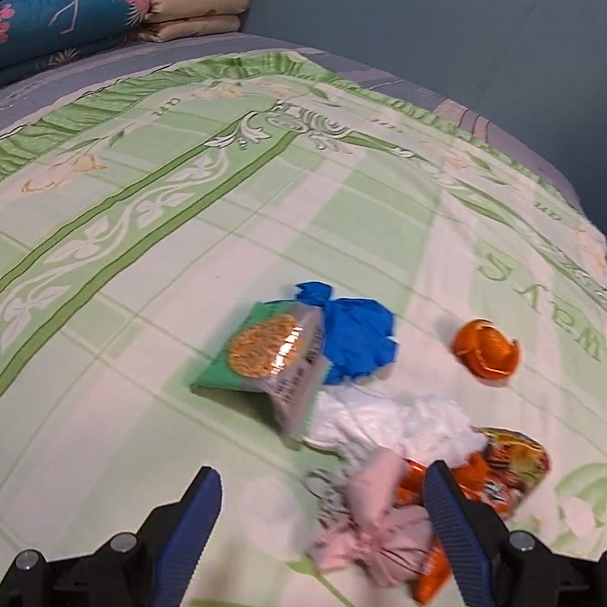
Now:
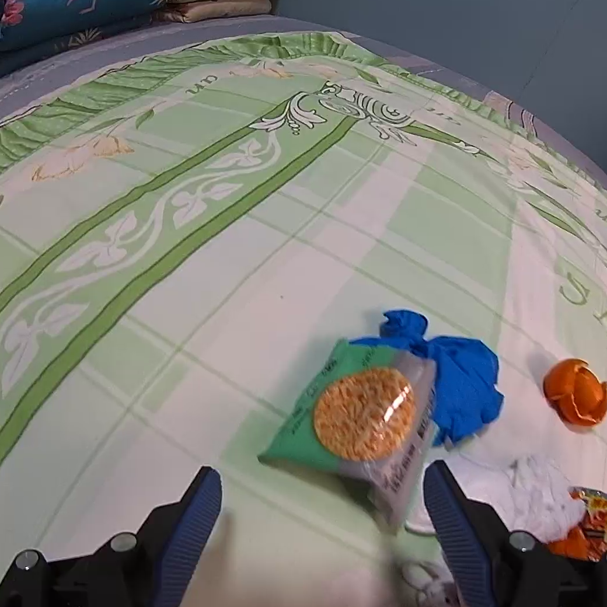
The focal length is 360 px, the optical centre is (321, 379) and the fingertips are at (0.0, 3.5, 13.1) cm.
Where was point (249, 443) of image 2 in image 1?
[184, 378]
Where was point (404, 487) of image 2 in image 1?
[298, 402]
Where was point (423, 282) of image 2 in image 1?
[340, 263]
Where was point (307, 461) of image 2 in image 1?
[222, 384]
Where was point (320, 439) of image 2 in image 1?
[231, 366]
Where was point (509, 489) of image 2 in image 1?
[398, 413]
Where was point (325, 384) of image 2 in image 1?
[240, 331]
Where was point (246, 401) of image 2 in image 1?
[184, 350]
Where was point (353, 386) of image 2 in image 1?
[260, 330]
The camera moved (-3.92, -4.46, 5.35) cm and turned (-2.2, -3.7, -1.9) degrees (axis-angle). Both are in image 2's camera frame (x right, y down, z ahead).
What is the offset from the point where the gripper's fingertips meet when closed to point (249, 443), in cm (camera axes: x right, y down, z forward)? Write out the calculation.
In image 1: (184, 378)
Lens distortion: small
With the camera's turn undone = (184, 378) rotated by (2.2, 3.7, 1.9) degrees = (210, 360)
Parallax in y = 360 - 443 = -83 px
Pixels from centre = 360 - 379 = -19 px
Depth = (focal length * move down - pixels from centre * move ahead) / parallax = (360 * (-4.46) - (-19) * 5.35) / (-83) = (-1605.6 - (-101.65)) / (-83) = -1503.95 / (-83) = 18.1 cm
Right of the camera: about -3.8 cm
Down from the camera: about 3.3 cm
From the fingertips = (right, down, depth) - fingertips = (-3.8, 3.3, 18.1) - (0.0, 3.5, 13.1) = (-3.8, -0.2, 5.0) cm
Is that point where the fingertips would close? no
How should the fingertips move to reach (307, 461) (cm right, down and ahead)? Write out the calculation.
In image 1: (222, 384)
Lens distortion: small
With the camera's turn undone = (222, 384) rotated by (2.2, 3.7, 1.9) degrees = (247, 367)
Parallax in y = 367 - 461 = -94 px
Pixels from centre = 367 - 379 = -12 px
Depth = (focal length * move down - pixels from centre * move ahead) / parallax = (360 * (-4.46) - (-12) * 5.35) / (-94) = (-1605.6 - (-64.2)) / (-94) = -1541.4 / (-94) = 16.4 cm
Right of the camera = (x - centre x) * depth / focal length = (307 - 321) * 16.4 / 360 = -0.6 cm
Down from the camera = (y - centre y) * depth / focal length = (461 - 379) * 16.4 / 360 = 3.7 cm
From the fingertips = (right, down, depth) - fingertips = (-0.6, 3.7, 16.4) - (0.0, 3.5, 13.1) = (-0.6, 0.2, 3.3) cm
Is that point where the fingertips would close? no
